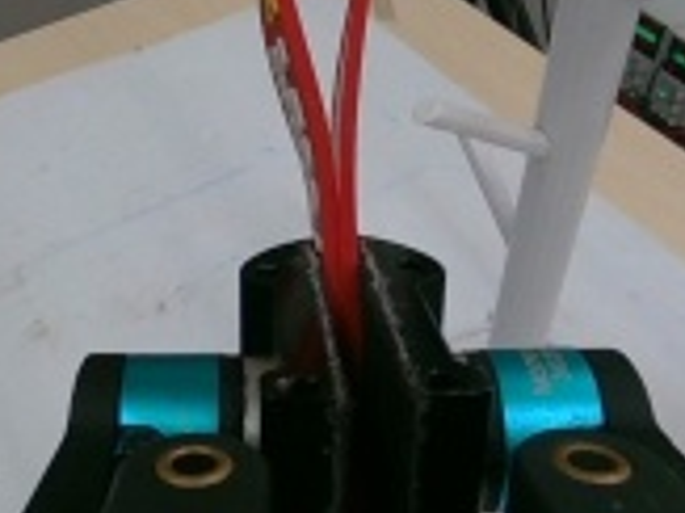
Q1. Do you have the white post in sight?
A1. Yes

